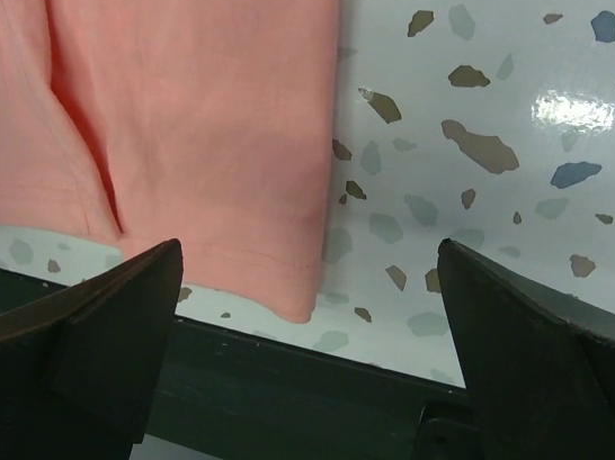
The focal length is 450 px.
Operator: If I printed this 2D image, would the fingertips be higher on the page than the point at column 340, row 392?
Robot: yes
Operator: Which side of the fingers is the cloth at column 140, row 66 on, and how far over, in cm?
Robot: 7.0 to the left
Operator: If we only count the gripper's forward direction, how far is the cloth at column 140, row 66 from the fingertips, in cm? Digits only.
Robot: 7.6
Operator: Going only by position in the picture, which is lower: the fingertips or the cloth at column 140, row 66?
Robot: the fingertips
